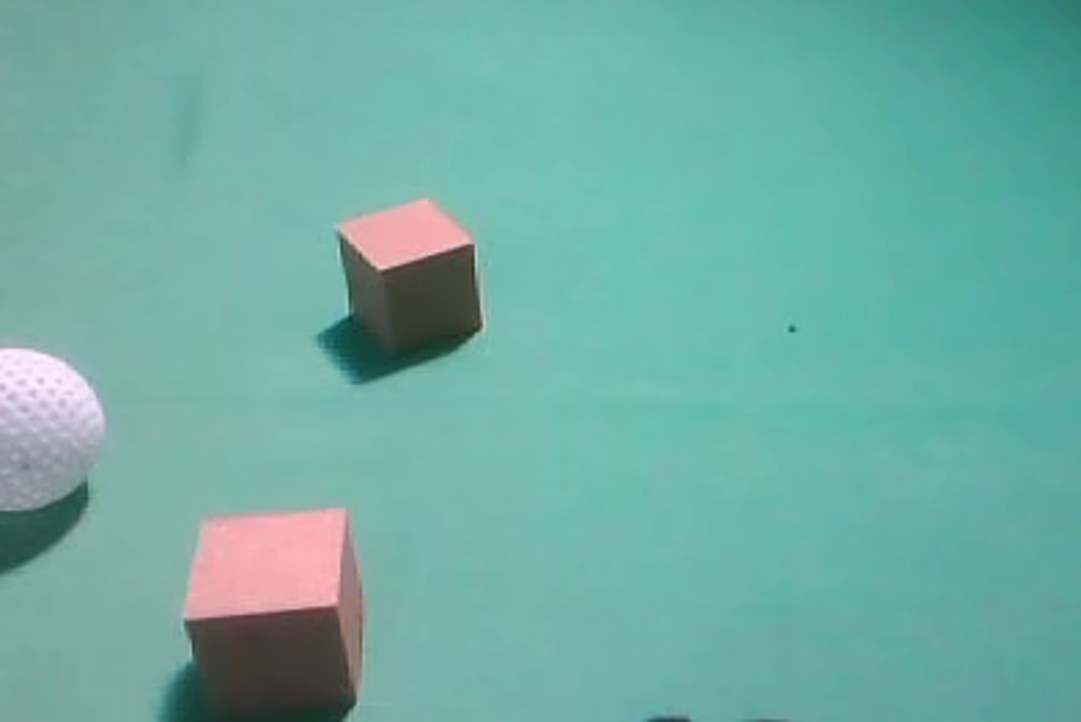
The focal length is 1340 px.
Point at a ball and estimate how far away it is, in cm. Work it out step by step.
Location: (15, 426)
Endpoints: (13, 350), (13, 511)
Span in pixels = 511 - 350 = 161 px
Physical span: about 3.9 cm
Distance = focal length * physical span / span in pixels = 1340 * 3.9 / 161 = 32.5 cm
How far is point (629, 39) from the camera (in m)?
0.591
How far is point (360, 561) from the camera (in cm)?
32.9
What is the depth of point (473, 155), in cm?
50.1
